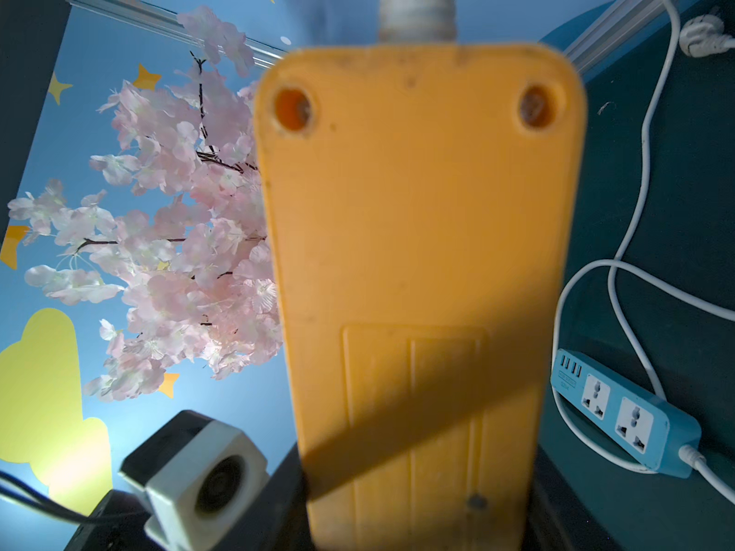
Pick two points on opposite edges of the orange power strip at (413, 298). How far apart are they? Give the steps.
True size ≈ 5.5 cm
Endpoints: (279, 298), (558, 298)
Size in pixels = 558 − 279 = 279 px
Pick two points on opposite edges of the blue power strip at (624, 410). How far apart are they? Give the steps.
True size ≈ 5.5 cm
Endpoints: (610, 436), (639, 386)
Size in pixels = √((639 − 610)² + (436 − 386)²) = 58 px
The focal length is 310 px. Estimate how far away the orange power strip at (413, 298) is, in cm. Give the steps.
Depth = focal length × true size ÷ size in pixels = 310 × 5.5 ÷ 279 = 6.1 cm
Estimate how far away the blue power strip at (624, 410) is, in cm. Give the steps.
Depth = focal length × true size ÷ size in pixels = 310 × 5.5 ÷ 58 = 29.4 cm
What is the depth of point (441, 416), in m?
0.07
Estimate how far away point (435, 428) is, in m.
0.07
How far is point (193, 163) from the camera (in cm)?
36.1
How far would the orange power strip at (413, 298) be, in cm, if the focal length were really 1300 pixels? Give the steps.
Depth = focal length × true size ÷ size in pixels = 1300 × 5.5 ÷ 279 = 25.6 cm
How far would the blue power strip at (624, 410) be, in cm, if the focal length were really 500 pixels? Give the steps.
Depth = focal length × true size ÷ size in pixels = 500 × 5.5 ÷ 58 = 47.4 cm
